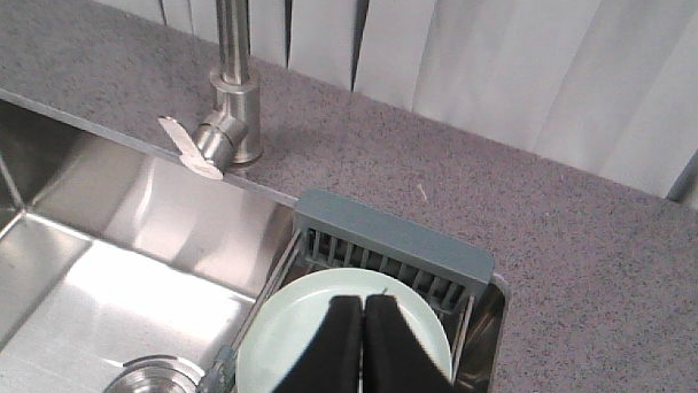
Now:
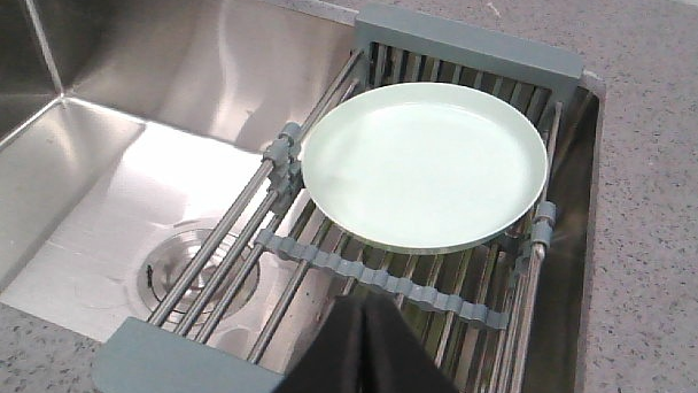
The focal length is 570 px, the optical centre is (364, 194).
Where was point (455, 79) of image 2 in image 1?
[382, 267]
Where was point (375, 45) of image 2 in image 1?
[313, 231]
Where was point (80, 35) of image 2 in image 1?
[39, 169]
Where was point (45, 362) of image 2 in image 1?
out of view
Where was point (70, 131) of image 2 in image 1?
[29, 253]
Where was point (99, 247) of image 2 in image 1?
[54, 389]
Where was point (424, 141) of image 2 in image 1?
hidden
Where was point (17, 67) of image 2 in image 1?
out of view
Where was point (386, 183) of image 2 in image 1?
hidden
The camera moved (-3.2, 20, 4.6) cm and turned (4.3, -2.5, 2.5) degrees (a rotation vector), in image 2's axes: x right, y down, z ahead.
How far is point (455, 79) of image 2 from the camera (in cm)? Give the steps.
Same point in image 1: (382, 267)
Lens distortion: small
Corrected for the turn = (382, 267) rotated by (-4.3, 2.5, -2.5) degrees = (411, 310)
Shift in y = 310 - 79 = 231 px
Pixels from centre = 310 - 194 = 116 px
Depth = (focal length * move down - pixels from centre * move ahead) / shift = (570 * 20 - 116 * 4.6) / 231 = (11400 - 533.6) / 231 = 10866.4 / 231 = 47.0 cm
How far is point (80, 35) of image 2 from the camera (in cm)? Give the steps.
Same point in image 1: (39, 169)
Lens distortion: small
Corrected for the turn = (39, 169) rotated by (-4.3, 2.5, -2.5) degrees = (71, 225)
Shift in y = 225 - 35 = 190 px
Pixels from centre = 225 - 194 = 31 px
Depth = (focal length * move down - pixels from centre * move ahead) / shift = (570 * 20 - 31 * 4.6) / 190 = (11400 - 142.6) / 190 = 11257.4 / 190 = 59.2 cm
